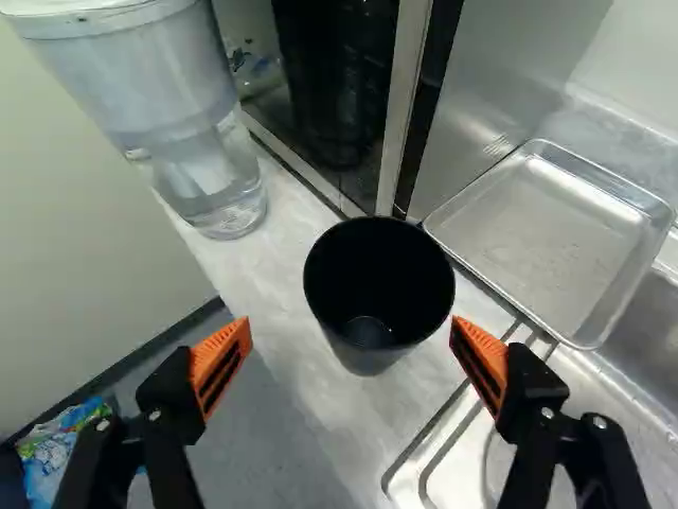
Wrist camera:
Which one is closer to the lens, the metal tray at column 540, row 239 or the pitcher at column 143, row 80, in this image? The pitcher, it seems.
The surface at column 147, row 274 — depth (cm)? Maybe 85.0cm.
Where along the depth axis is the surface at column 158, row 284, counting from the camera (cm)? Somewhere near 90.7cm.
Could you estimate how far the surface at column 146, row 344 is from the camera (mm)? 1052mm.
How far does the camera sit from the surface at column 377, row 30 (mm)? Its depth is about 157mm.
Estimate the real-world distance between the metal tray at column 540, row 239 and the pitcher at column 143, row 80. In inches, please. Close to 18.5in.
